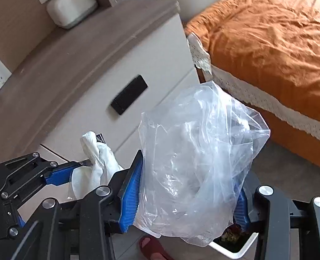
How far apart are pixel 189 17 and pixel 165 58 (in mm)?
364

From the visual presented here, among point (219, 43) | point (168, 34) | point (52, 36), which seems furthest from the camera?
point (219, 43)

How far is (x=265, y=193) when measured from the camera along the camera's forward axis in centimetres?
7.3

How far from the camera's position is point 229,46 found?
54.9 centimetres

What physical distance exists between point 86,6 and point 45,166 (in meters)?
0.416

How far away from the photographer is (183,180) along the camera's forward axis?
8.9cm

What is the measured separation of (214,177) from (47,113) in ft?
0.799

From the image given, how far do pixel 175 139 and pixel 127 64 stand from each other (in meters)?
0.233

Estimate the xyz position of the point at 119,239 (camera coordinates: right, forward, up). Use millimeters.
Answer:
(-236, 886, -596)

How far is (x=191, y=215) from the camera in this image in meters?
0.089

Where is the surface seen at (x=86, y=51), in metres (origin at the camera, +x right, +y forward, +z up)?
(-0.129, 0.285, 0.128)

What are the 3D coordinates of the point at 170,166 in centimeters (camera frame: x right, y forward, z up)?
(0.5, 9.4, -1.8)

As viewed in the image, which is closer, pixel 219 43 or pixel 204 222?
pixel 204 222

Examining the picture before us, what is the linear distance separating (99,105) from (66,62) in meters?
0.105

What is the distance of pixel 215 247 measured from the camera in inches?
18.98

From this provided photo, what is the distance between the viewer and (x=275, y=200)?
6.8 cm

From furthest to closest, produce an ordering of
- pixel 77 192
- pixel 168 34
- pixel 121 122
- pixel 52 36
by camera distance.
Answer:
pixel 52 36
pixel 121 122
pixel 168 34
pixel 77 192

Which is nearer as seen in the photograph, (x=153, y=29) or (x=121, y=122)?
(x=153, y=29)

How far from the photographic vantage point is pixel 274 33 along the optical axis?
494 millimetres

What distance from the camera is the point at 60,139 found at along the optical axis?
276mm

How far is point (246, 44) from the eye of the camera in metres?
0.520

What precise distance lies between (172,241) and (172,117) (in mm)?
888

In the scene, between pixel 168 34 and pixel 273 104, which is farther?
pixel 273 104
